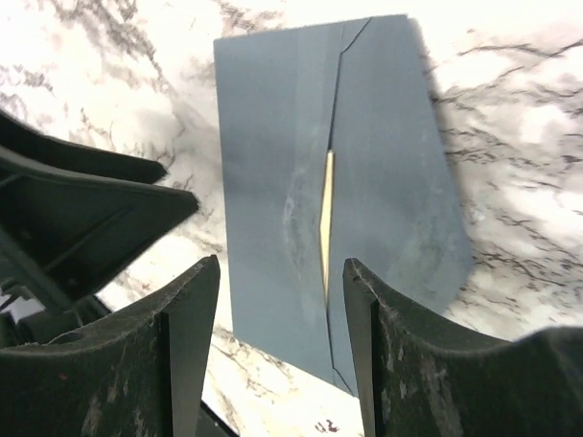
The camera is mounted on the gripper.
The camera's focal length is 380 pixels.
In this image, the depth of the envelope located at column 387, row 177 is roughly 0.19 m.
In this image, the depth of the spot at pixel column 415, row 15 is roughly 0.17 m.
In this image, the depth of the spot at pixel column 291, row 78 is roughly 0.21 m.
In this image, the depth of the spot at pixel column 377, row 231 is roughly 0.20 m.
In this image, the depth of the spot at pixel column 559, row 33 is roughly 0.14 m.
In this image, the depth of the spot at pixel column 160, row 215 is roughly 0.20 m.
